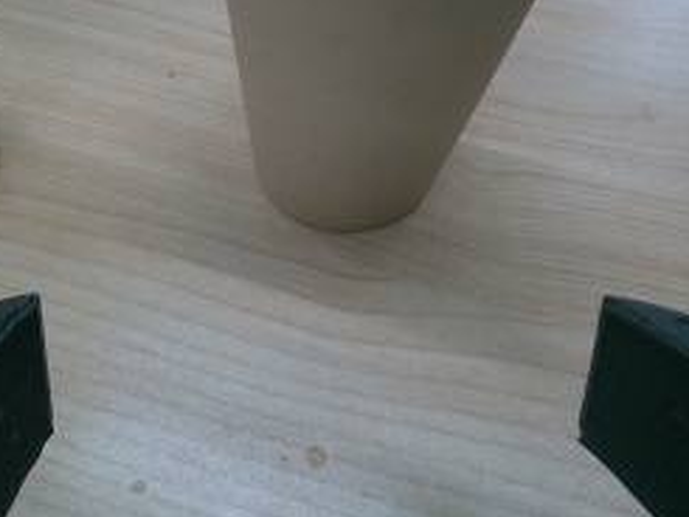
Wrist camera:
[request] What margin of depth does the point at 606,206 have over the cup located at 381,71? I need it in m.
[reply] 0.063
[request] What margin of depth does the point at 676,304 have over the point at 234,504? I need it in m.
[reply] 0.044
[request] how far away is the point at 77,321 from the point at 234,504
I need it in m.
[reply] 0.061
[request] Has the point at 77,321 got more than 0.3 metres of space between it and the camera? Write 1 for yes and 0 for no.
[reply] 0
[request] What's the camera depth reading for the point at 195,355? I need it in m.
[reply] 0.145
